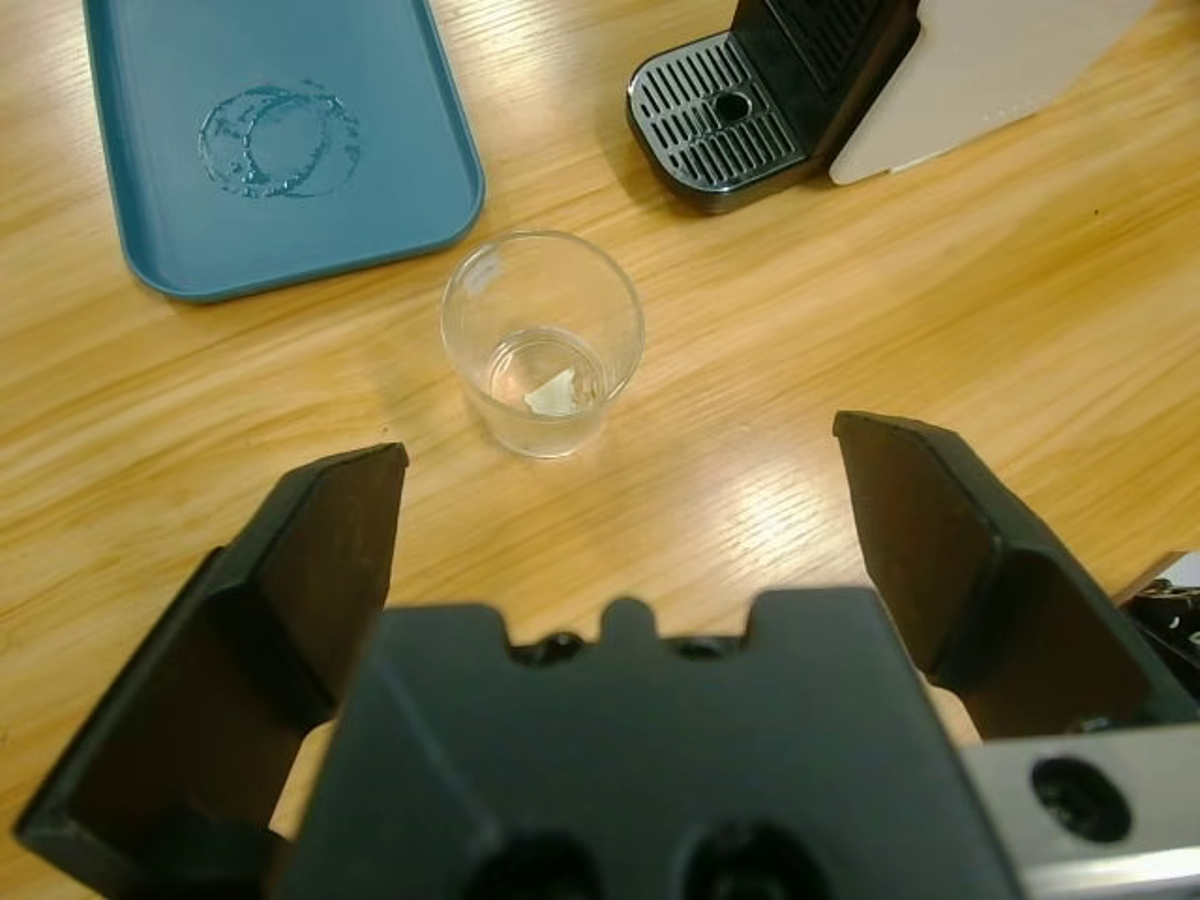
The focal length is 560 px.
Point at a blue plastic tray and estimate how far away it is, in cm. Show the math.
Position in the image: (289, 139)
Endpoints: (107, 157), (456, 99)
Apparent size = sqrt((456 - 107)^2 + (157 - 99)^2) = 354 px
True size: about 17.1 cm
Depth = focal length * true size / apparent size = 560 * 17.1 / 354 = 27.1 cm
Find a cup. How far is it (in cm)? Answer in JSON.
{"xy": [544, 329], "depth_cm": 28.2}
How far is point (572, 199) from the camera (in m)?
0.295
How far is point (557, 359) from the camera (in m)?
0.281
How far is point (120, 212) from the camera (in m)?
0.255
